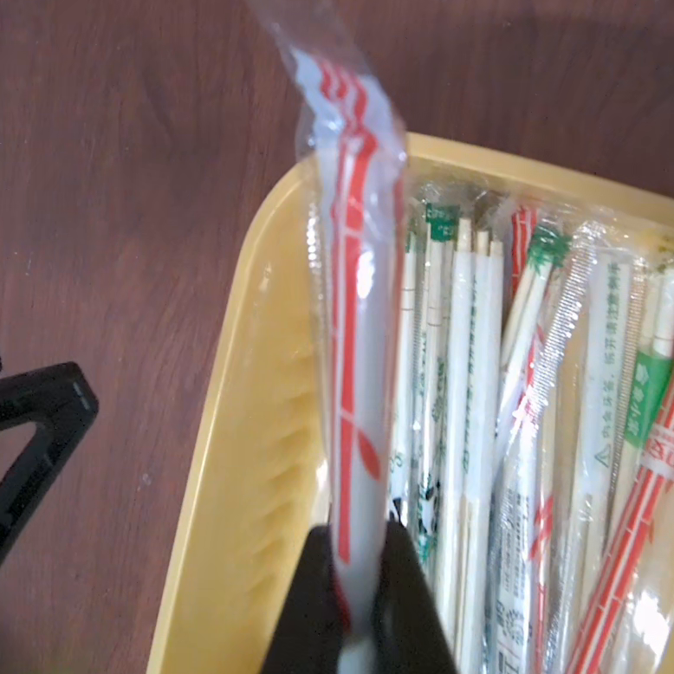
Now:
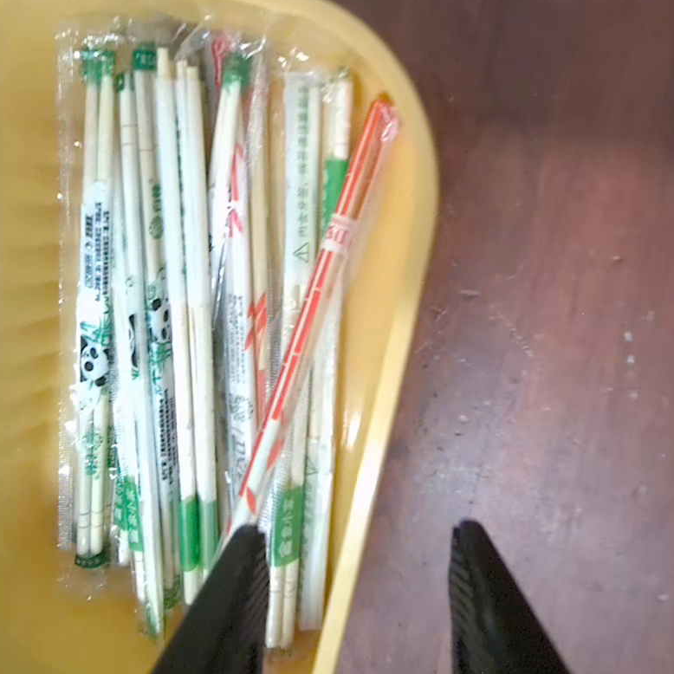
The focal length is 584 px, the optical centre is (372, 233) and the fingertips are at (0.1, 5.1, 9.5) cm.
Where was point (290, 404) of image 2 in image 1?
[606, 660]
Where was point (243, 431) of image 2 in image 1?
[518, 655]
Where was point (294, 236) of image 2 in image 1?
[595, 436]
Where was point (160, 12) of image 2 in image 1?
[462, 180]
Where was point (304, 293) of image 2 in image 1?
[604, 510]
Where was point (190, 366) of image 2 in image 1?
[459, 565]
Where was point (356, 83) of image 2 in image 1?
out of view
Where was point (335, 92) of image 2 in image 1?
[663, 280]
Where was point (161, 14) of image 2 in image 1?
[462, 182]
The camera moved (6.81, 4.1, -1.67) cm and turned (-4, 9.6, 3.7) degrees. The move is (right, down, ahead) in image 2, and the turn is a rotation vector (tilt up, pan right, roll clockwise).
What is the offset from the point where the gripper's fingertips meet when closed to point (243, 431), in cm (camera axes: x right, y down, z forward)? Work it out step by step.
Match in image 1: (518, 655)
Lens distortion: small
Corrected for the turn = (518, 655) rotated by (4, -9.6, -3.7) degrees = (437, 578)
Shift in x = 437 - 243 = 194 px
Pixels from centre = 437 - 372 = 65 px
Depth = (focal length * move right - pixels from centre * move ahead) / shift = (584 * 6.81 - 65 * (-1.67)) / 194 = (3977.04 - (-108.55)) / 194 = 4085.59 / 194 = 21.1 cm
Right of the camera ~ -4.7 cm
Down from the camera ~ 6.7 cm
From the fingertips = (right, down, depth) - fingertips = (-4.7, 6.7, 21.1) - (0.1, 5.1, 9.5) = (-4.8, 1.6, 11.6) cm
Between the fingers? no
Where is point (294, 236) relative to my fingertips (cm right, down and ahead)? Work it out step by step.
Match in image 1: (595, 436)
Lens distortion: small
Corrected for the turn = (595, 436) rotated by (4, -9.6, -3.7) degrees = (496, 372)
Shift in x = 496 - 294 = 202 px
Pixels from centre = 496 - 372 = 124 px
Depth = (focal length * move right - pixels from centre * move ahead) / shift = (584 * 6.81 - 124 * (-1.67)) / 202 = (3977.04 - (-207.08)) / 202 = 4184.12 / 202 = 20.7 cm
Right of the camera = (x - centre x) * depth / focal length = (294 - 372) * 20.7 / 584 = -2.8 cm
Down from the camera = (y - centre y) * depth / focal length = (236 - 233) * 20.7 / 584 = 0.1 cm
From the fingertips = (right, down, depth) - fingertips = (-2.8, 0.1, 20.7) - (0.1, 5.1, 9.5) = (-2.9, -5.0, 11.2) cm
Between the fingers? no
